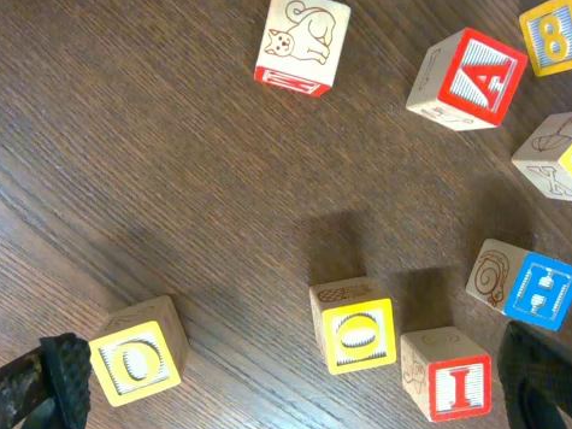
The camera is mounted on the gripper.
dist point (349, 392) to point (171, 339) (mm)? Number only.
99
How much more distant from the viewpoint is point (349, 392) than point (171, 339) (mm)? Number only.
38
Could you work out the distance between point (440, 268) and point (245, 244) (mm)? Number only.
101
What is the depth value of point (245, 244) (mm)? Number only.
189
Which of point (440, 268) and point (561, 270) is at the greater distance from the camera?
point (440, 268)
